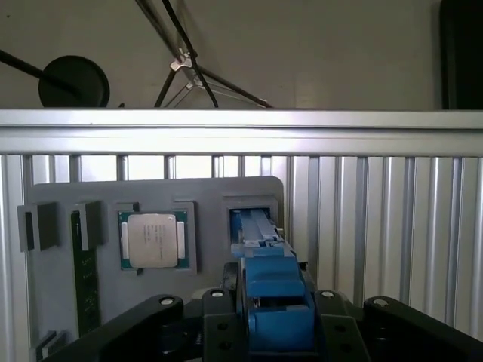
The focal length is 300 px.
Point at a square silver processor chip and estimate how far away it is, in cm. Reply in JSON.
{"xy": [152, 231], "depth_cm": 22.9}
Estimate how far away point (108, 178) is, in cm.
24.7
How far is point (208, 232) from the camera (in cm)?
23.9
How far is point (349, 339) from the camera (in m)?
0.078
